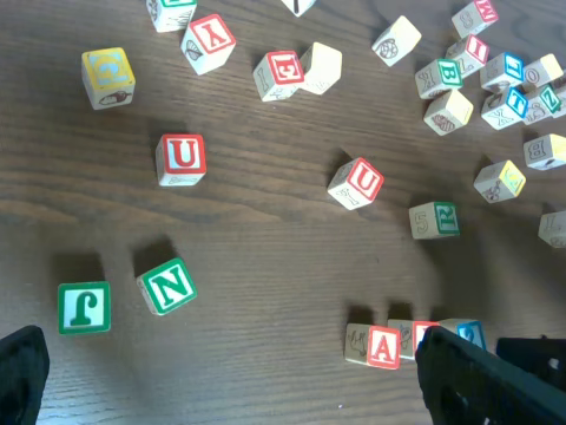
**Question:** What's the green block at 168,285's width?
**Answer:** 1.3 inches.

**Question:** Along the viewing direction, how far away is the red-edged block at 181,151?
**Answer:** 10.9 inches.

**Question:** i wonder if the cube at 209,41 is wider than 1.1 inches
**Answer:** Yes.

**Question:** Camera distance of the green block at 168,285?
**Answer:** 9.9 inches.

